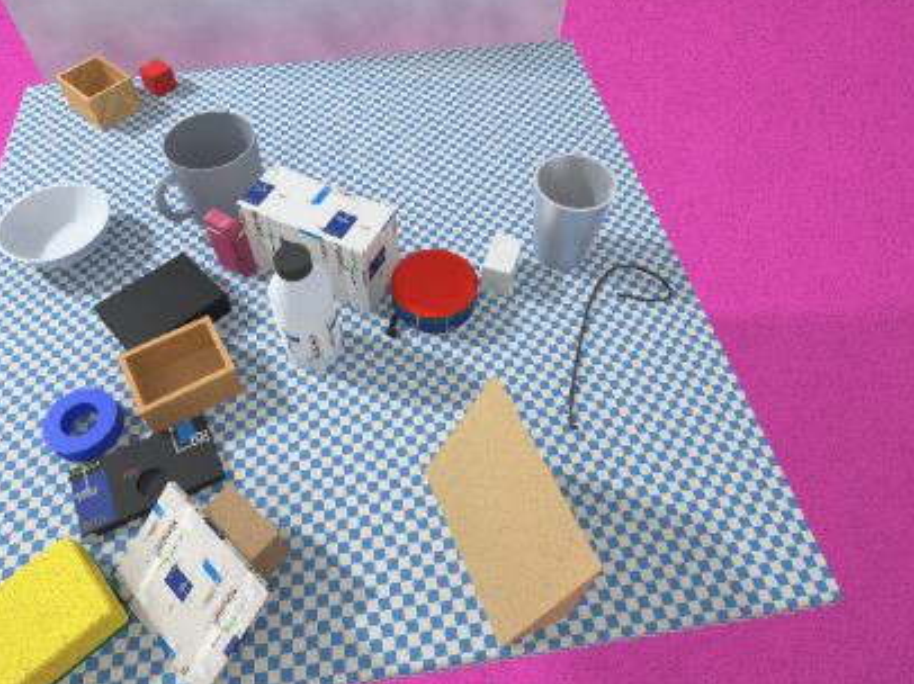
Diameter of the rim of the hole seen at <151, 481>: 2.4 centimetres
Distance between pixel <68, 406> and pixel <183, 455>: 11.5 centimetres
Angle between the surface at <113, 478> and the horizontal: 0°
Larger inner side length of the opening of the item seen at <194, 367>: 7.3 centimetres
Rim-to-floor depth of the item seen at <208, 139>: 8.1 centimetres
